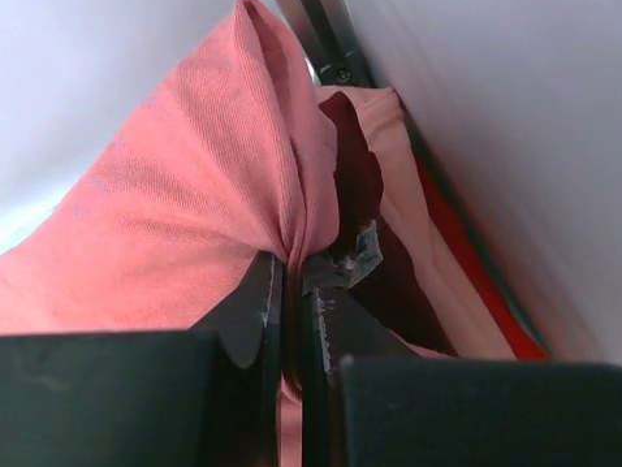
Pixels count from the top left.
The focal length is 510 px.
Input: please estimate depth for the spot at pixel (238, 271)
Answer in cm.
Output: Maybe 13.5 centimeters.
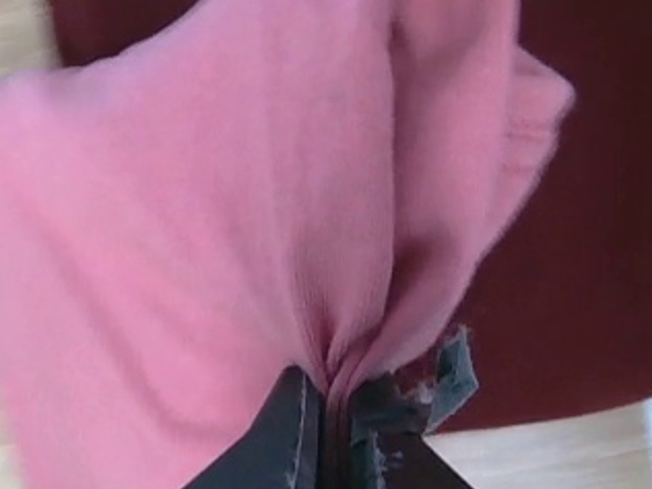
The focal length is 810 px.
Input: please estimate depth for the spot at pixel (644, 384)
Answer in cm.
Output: Maybe 28.4 centimeters.
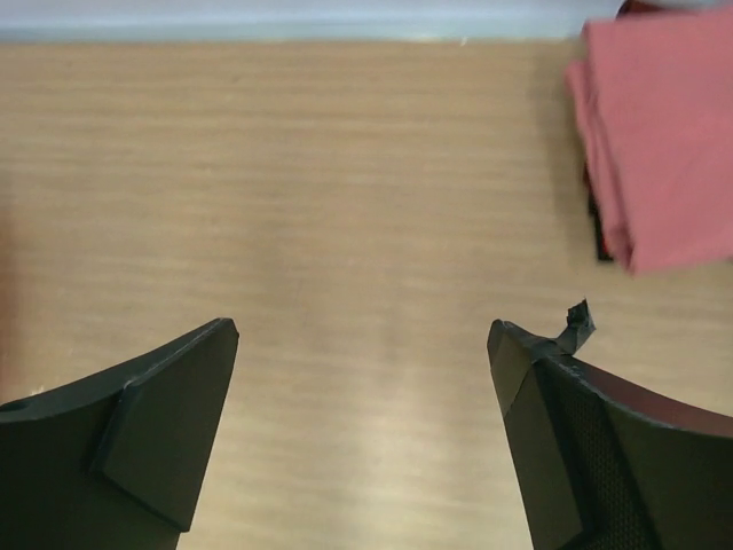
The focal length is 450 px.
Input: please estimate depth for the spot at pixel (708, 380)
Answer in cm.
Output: Maybe 39.7 centimeters.
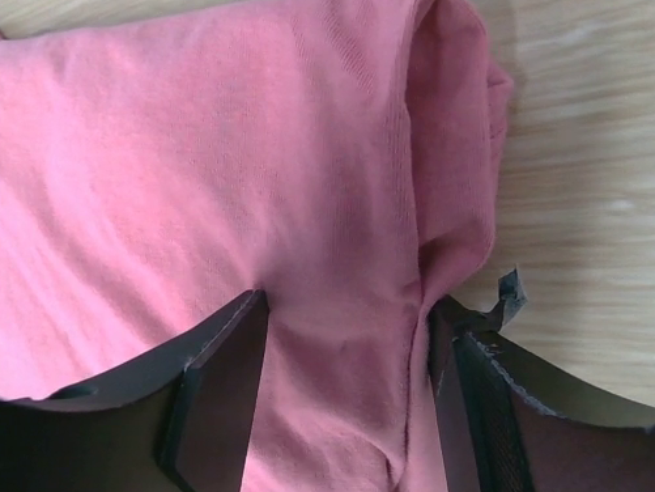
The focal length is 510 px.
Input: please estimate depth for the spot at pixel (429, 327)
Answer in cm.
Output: Maybe 13.8 centimeters.
